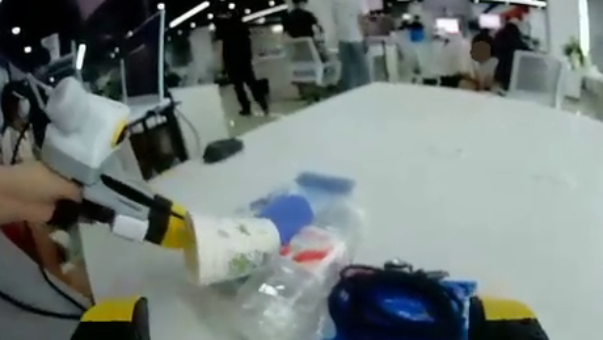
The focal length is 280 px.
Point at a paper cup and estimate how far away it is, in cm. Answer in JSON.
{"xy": [228, 247], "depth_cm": 22.6}
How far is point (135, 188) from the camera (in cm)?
24.1
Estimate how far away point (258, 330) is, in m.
0.222
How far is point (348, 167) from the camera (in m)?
0.470
